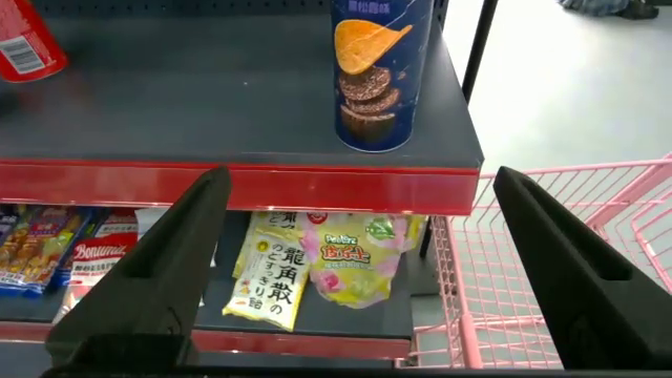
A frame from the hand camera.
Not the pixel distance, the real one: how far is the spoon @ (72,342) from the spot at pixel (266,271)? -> There isn't a spoon in this view.
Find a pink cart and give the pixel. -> (468,332)
